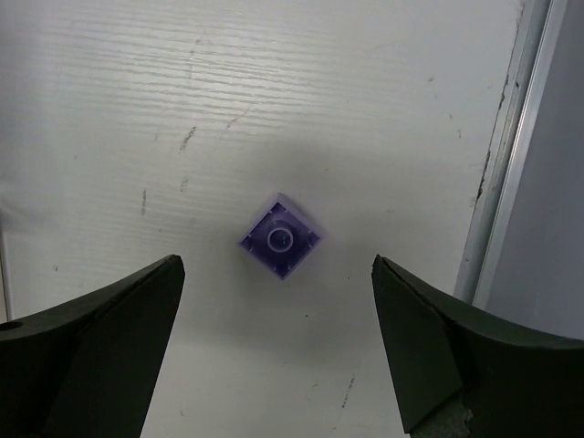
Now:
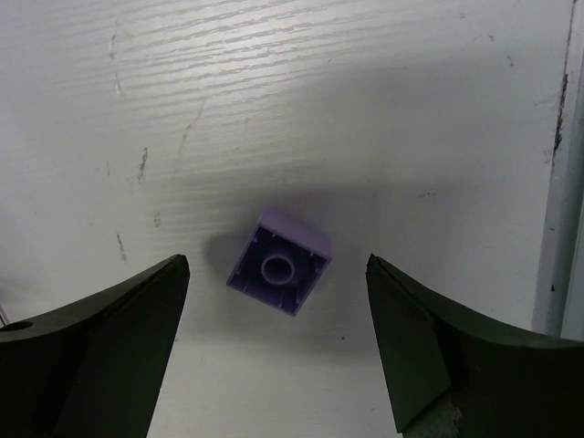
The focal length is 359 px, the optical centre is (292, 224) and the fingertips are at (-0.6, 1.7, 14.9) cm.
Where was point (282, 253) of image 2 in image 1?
[286, 227]
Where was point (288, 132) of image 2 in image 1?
[306, 142]
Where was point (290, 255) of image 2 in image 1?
[291, 230]
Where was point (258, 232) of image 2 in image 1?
[275, 206]
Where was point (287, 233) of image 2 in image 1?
[295, 212]
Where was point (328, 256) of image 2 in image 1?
[321, 235]
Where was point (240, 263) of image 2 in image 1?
[253, 228]
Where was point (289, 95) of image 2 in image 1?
[314, 117]
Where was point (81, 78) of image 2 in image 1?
[161, 62]
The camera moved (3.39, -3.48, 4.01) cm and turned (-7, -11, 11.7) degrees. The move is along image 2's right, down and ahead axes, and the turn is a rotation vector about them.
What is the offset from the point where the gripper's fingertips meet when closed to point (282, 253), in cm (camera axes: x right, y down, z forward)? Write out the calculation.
In image 1: (286, 227)
Lens distortion: small
Corrected for the turn = (286, 227) rotated by (7, 11, -11.7) degrees = (352, 177)
Parallax in y = 177 − 253 = -76 px
Pixels from centre = 177 − 224 = -47 px
Depth = (focal length × move down − pixels from centre × move ahead) / parallax = (359 × (-3.48) − (-47) × 4.01) / (-76) = (-1249.32 − (-188.47)) / (-76) = -1060.85 / (-76) = 14.0 cm
Right of the camera = (x − centre x) × depth / focal length = (282 − 292) × 14.0 / 359 = -0.4 cm
Down from the camera = (y − centre y) × depth / focal length = (253 − 224) × 14.0 / 359 = 1.1 cm
From the fingertips = (right, down, depth) − fingertips = (-0.4, 1.1, 14.0) − (-0.6, 1.7, 14.9) = (0.2, -0.6, -0.9) cm
Between the fingers? maybe
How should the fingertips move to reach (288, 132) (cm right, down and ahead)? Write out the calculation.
In image 1: (306, 142)
Lens distortion: small
Corrected for the turn = (306, 142) rotated by (7, 11, -11.7) degrees = (355, 84)
Parallax in x = 355 − 288 = 67 px
Pixels from centre = 355 − 292 = 63 px
Depth = (focal length × move right − pixels from centre × move ahead) / parallax = (359 × 3.39 − 63 × 4.01) / 67 = (1217.01 − 252.63) / 67 = 964.38 / 67 = 14.4 cm
Right of the camera = (x − centre x) × depth / focal length = (288 − 292) × 14.4 / 359 = -0.2 cm
Down from the camera = (y − centre y) × depth / focal length = (132 − 224) × 14.4 / 359 = -3.7 cm
From the fingertips = (right, down, depth) − fingertips = (-0.2, -3.7, 14.4) − (-0.6, 1.7, 14.9) = (0.4, -5.4, -0.5) cm
Between the fingers? no
